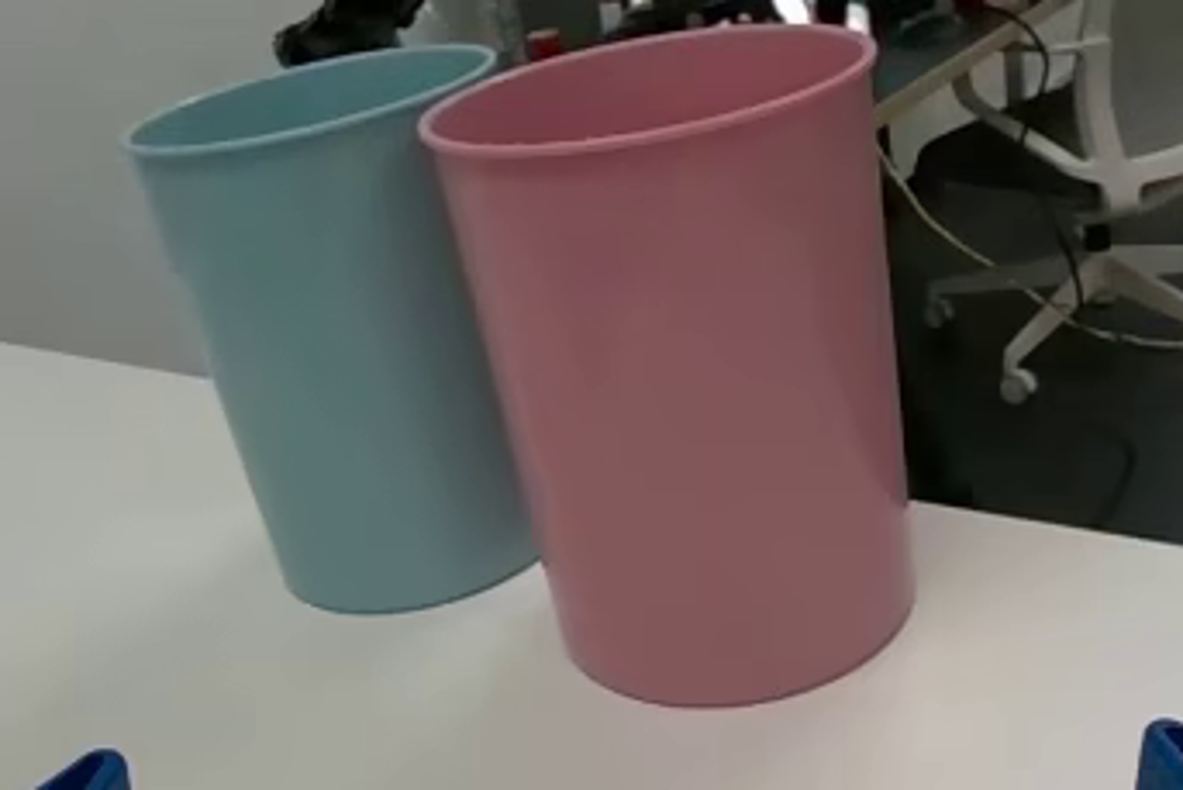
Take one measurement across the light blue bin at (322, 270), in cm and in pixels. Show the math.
True size ≈ 26.5 cm
Opposite edges: (303, 71), (436, 603)
Size in pixels = √((436 − 303)² + (603 − 71)²) = 548 px
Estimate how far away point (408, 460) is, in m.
0.581
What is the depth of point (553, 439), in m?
0.483
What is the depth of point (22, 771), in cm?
55.0
